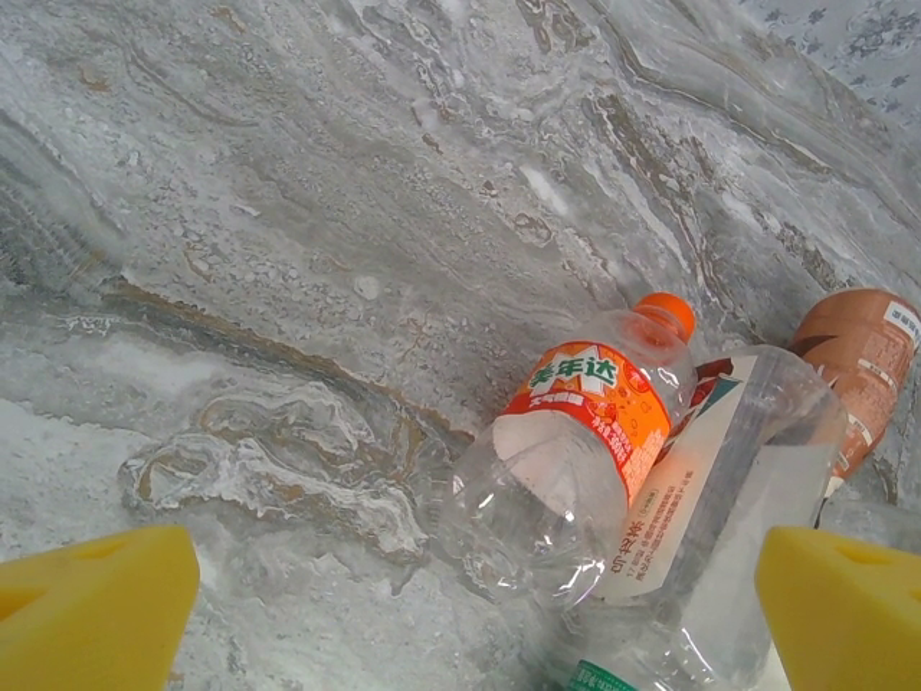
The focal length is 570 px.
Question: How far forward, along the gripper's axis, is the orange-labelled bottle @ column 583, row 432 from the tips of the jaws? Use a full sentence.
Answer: The forward distance from the fingertips along the tool axis to the orange-labelled bottle @ column 583, row 432 is 9 cm.

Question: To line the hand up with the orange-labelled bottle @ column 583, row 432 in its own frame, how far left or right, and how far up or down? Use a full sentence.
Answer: Aligning the claw with the orange-labelled bottle @ column 583, row 432 in the end effector's frame takes 4 cm right and 4 cm down.

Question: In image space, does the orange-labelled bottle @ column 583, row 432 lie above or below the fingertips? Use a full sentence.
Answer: The orange-labelled bottle @ column 583, row 432 appears above the fingertips in the image.

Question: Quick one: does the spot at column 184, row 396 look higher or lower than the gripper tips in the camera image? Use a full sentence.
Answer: The spot at column 184, row 396 is higher in the camera image.

